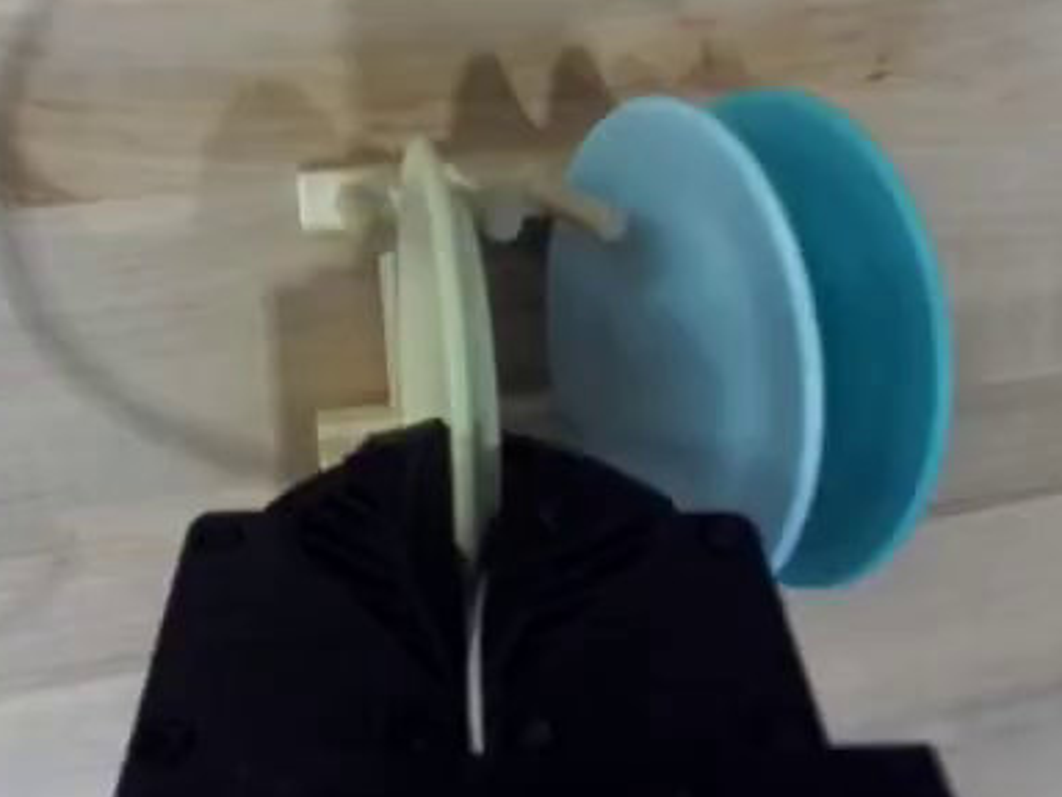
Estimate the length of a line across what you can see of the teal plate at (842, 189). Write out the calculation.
Physical size ≈ 9.6 cm
Edge pixels: (813, 98), (880, 563)
Size in pixels = √((880 − 813)² + (563 − 98)²) = 470 px
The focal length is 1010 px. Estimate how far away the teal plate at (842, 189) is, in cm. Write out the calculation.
Depth = focal length × physical size / size in pixels = 1010 × 9.6 / 470 = 20.6 cm
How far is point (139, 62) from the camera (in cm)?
25.3
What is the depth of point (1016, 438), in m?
0.340
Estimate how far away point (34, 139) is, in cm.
25.2
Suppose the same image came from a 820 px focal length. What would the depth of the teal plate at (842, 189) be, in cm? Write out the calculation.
Depth = focal length × physical size / size in pixels = 820 × 9.6 / 470 = 16.7 cm
